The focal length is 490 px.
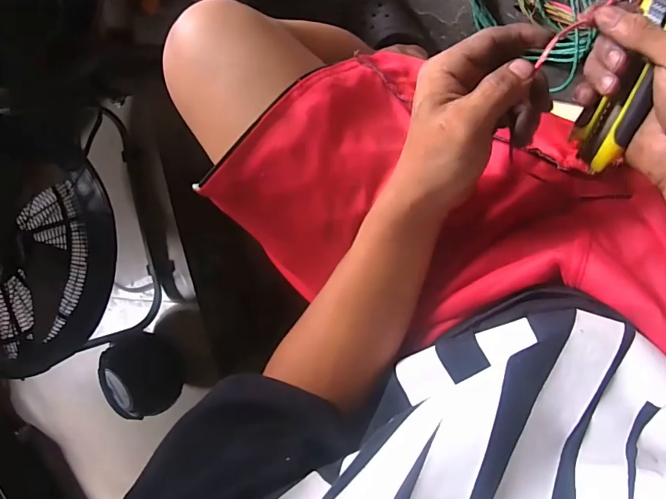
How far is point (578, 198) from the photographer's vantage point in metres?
0.327

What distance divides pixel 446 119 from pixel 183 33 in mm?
232

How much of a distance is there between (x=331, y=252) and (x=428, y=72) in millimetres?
145

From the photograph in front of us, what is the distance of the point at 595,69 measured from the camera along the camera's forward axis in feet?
0.808

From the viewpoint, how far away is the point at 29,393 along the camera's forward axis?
6.261ft

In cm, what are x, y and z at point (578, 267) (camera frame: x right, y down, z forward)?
(15.3, 1.4, 27.5)

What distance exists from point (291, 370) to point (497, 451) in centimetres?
17.0

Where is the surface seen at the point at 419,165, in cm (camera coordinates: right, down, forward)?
(5.0, -4.8, 27.2)

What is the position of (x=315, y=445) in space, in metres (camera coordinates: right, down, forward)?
(-0.010, 0.129, 0.298)

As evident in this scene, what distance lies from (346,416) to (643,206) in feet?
0.860

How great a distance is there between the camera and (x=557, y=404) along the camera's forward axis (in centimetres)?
24.4

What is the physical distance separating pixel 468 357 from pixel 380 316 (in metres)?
0.064

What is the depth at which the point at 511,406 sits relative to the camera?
0.761ft

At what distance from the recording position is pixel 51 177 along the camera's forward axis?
3.382ft

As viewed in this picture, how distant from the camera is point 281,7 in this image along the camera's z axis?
899 mm

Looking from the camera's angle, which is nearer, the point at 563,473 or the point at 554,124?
the point at 563,473

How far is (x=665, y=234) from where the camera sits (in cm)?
28.3

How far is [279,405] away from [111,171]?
3.162 feet

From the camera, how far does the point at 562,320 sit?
27.1 cm

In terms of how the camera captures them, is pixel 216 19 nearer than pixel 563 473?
No
